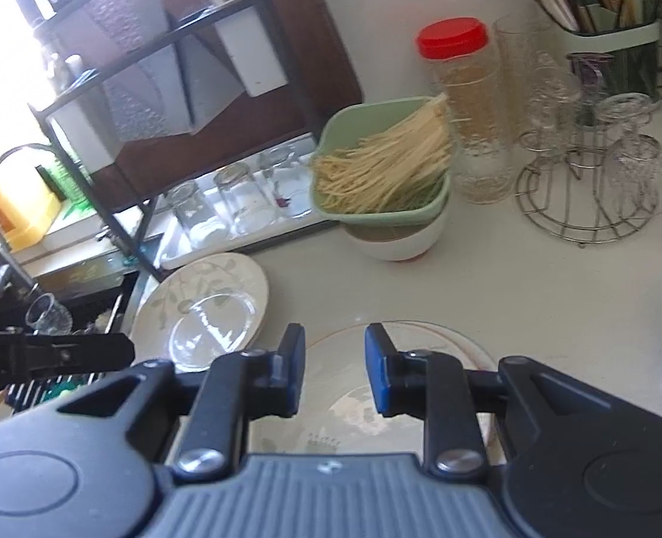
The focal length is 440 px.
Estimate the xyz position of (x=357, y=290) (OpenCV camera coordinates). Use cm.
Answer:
(2.7, 2.2, 45.9)

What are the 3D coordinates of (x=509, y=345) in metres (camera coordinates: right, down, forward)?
(0.153, 0.069, 0.353)

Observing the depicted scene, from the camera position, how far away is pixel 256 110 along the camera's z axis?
494 mm

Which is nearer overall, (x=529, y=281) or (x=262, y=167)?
(x=529, y=281)

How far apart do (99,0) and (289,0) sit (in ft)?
0.711

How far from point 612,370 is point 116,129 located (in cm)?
55.0

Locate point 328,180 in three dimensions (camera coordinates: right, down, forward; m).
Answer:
(-0.002, -0.086, 0.420)

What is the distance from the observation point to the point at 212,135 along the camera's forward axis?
0.522 metres

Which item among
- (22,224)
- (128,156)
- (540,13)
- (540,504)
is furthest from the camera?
(22,224)

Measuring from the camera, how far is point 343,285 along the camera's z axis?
0.471 metres

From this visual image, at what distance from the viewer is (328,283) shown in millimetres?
481

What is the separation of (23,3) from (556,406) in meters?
0.528

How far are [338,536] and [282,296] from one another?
0.449 m

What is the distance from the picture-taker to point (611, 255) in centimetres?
36.7

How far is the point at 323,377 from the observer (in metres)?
0.374

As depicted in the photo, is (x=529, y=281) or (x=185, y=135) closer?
(x=529, y=281)

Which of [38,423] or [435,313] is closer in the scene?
[38,423]

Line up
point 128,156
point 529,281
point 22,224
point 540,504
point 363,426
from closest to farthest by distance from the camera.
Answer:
point 540,504 → point 363,426 → point 529,281 → point 128,156 → point 22,224

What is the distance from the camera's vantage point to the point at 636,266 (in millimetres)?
346

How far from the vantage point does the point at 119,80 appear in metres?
0.393

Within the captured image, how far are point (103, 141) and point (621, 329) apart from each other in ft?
1.850

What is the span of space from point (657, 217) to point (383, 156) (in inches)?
11.96

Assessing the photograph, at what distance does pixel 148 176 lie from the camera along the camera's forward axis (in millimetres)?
558
